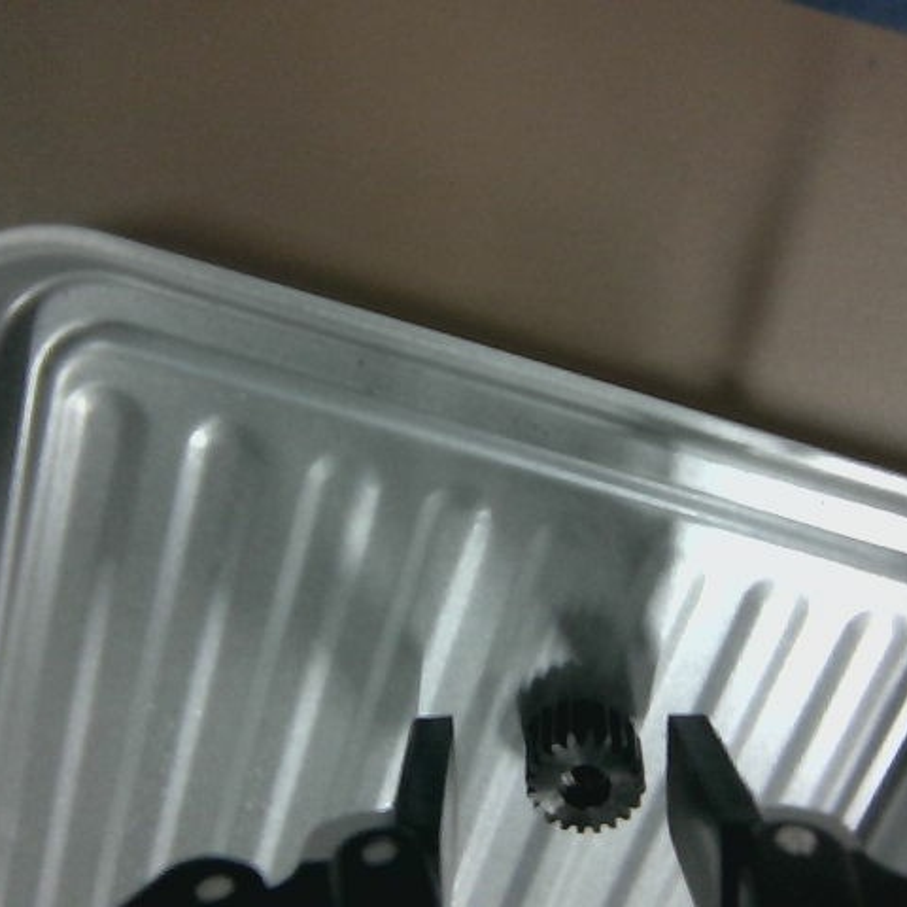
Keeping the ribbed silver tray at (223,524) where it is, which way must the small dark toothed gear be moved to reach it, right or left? Left
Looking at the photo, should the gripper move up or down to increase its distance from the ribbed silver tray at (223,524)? Down
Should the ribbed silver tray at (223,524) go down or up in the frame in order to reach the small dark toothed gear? Down
